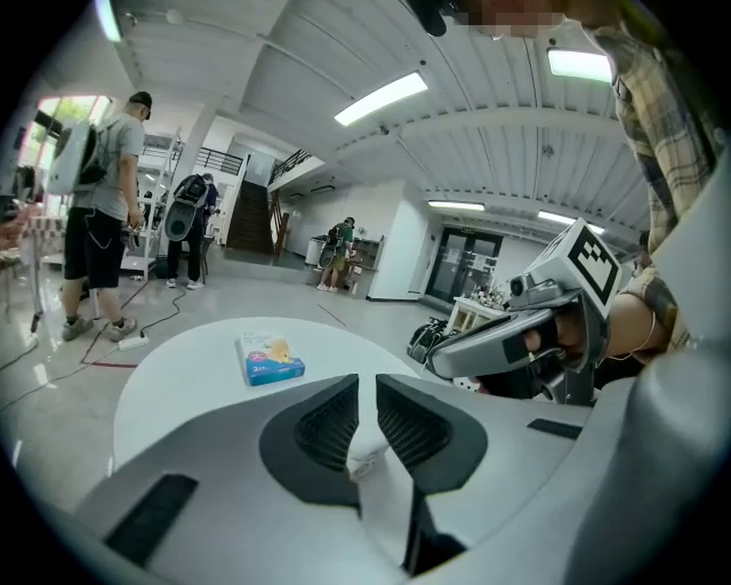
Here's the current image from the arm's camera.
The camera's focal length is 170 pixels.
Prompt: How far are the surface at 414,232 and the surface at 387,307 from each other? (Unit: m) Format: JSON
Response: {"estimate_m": 2.06}

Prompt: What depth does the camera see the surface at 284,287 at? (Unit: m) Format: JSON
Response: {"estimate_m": 2.92}

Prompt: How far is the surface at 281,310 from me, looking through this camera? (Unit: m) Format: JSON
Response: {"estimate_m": 2.03}

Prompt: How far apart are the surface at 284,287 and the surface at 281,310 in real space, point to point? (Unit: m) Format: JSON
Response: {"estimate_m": 1.02}

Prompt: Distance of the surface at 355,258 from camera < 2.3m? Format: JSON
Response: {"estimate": false}

